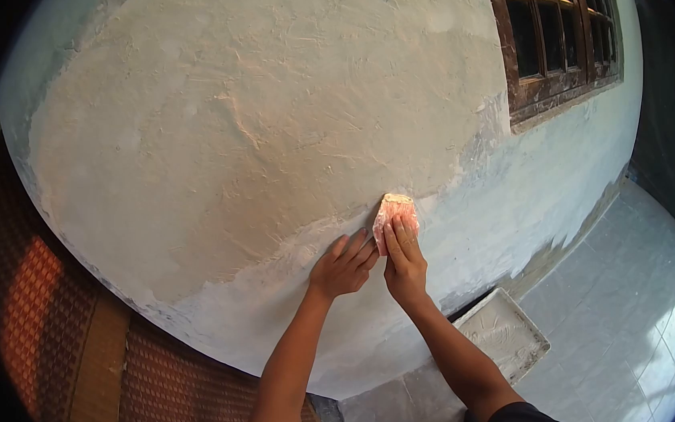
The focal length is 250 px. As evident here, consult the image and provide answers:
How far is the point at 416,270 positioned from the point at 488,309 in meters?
0.72

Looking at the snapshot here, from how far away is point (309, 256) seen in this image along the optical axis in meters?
0.44

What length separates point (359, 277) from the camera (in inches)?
17.33

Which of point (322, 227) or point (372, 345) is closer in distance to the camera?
point (322, 227)

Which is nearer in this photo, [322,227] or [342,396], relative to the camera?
[322,227]

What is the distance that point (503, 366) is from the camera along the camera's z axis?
1.954 feet

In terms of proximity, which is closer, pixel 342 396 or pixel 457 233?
pixel 457 233

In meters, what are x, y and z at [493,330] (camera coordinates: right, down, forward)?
(0.592, 0.457, 0.720)

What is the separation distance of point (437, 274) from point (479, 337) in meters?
0.43

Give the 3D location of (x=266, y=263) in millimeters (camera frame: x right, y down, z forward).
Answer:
(-128, 93, 420)

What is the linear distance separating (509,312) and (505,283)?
14.5cm

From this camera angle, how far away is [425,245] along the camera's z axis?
1.673 ft

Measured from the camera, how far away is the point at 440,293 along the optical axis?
2.193ft

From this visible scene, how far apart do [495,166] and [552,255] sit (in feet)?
3.31

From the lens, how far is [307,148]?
324mm

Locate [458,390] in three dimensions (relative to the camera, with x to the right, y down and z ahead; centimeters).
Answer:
(19.2, 29.2, 28.3)

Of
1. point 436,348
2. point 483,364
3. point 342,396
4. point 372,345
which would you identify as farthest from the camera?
point 342,396

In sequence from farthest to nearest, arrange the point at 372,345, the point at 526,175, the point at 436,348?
the point at 372,345 → the point at 526,175 → the point at 436,348

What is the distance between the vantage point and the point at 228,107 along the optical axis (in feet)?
0.86

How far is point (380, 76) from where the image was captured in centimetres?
29.0

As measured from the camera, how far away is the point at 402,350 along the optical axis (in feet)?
2.84

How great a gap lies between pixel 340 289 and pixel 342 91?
33.7 cm

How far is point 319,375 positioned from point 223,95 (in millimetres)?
963
